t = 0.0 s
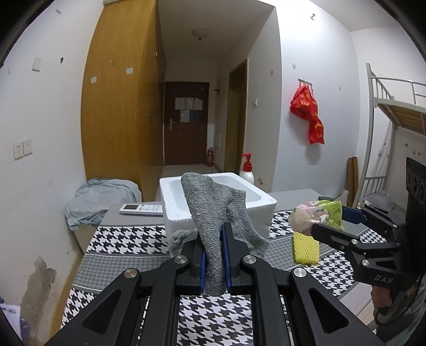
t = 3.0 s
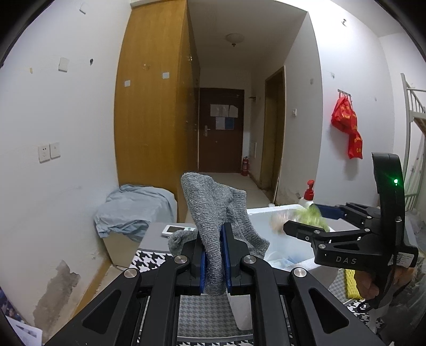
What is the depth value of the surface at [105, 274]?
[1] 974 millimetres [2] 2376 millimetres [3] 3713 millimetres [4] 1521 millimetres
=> 1
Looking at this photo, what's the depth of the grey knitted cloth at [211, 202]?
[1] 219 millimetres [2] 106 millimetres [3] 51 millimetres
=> 2
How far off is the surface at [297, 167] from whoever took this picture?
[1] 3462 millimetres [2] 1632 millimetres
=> 2
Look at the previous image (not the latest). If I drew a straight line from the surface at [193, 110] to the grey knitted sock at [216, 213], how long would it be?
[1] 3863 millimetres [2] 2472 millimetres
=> 1
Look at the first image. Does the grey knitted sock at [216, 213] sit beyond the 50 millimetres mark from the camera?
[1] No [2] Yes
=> 2
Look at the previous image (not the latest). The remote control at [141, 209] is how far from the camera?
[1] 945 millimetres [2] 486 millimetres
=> 2
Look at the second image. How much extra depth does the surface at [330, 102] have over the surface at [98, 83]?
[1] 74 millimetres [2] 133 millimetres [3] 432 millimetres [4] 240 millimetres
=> 4
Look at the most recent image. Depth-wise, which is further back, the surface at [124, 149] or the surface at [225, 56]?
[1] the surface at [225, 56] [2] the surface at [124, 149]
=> 1
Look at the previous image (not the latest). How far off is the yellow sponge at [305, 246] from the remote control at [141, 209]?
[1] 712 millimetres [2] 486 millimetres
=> 2
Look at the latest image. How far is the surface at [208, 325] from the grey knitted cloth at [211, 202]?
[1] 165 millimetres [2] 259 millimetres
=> 2
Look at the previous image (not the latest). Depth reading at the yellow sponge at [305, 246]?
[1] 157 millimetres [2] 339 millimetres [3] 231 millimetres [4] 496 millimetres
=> 2
